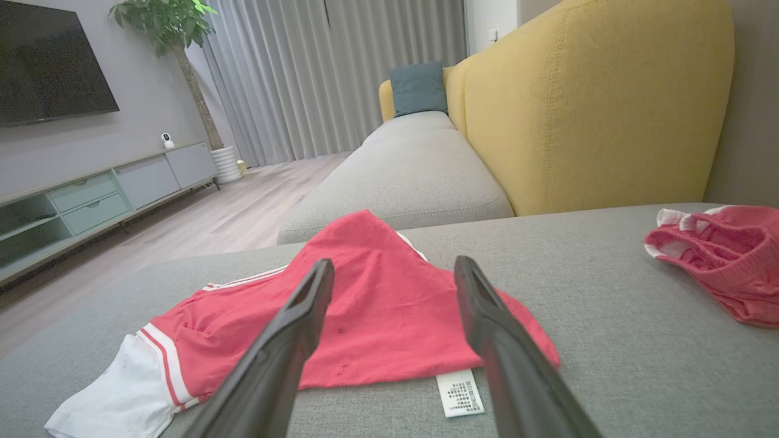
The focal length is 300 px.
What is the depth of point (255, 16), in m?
3.243
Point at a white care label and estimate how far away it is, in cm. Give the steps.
Location: (461, 399)
Edge pixels: (454, 372), (465, 414)
Size in pixels = √((465 - 454)² + (414 - 372)²) = 43 px
Physical size ≈ 2.9 cm
Distance = focal length × physical size / size in pixels = 300 × 2.9 / 43 = 20.2 cm
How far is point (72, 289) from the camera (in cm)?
148.1
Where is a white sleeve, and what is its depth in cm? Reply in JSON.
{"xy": [123, 406], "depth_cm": 25.1}
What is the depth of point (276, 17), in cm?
323.0
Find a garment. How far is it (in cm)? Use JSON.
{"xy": [718, 242], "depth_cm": 24.9}
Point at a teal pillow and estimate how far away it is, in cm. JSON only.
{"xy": [417, 78], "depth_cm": 255.1}
